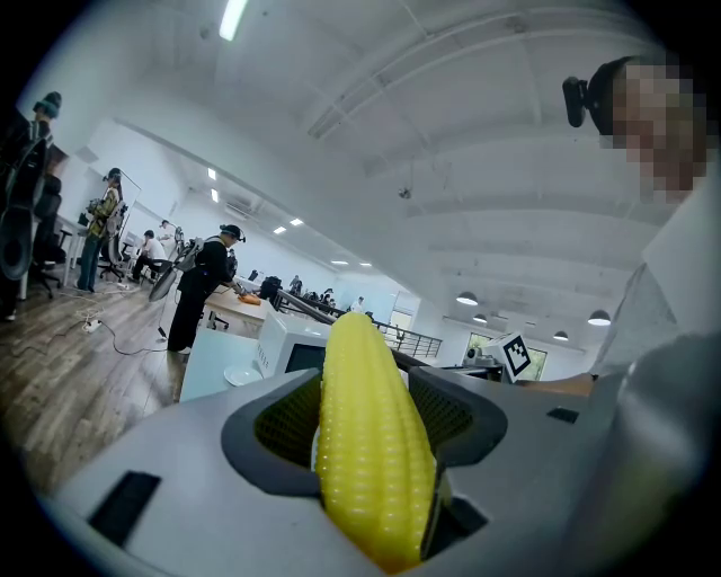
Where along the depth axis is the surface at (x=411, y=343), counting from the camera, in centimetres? Estimated at 543.4cm.
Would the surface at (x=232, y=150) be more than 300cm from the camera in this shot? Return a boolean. False
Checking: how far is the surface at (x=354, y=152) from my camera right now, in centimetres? I'd say 249.8cm.
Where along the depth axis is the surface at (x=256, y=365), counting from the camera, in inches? About 26.2in.
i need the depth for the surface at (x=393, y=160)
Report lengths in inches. Maybe 97.1in.
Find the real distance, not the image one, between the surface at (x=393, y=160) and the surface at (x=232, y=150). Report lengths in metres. Somewhere around 2.414m.
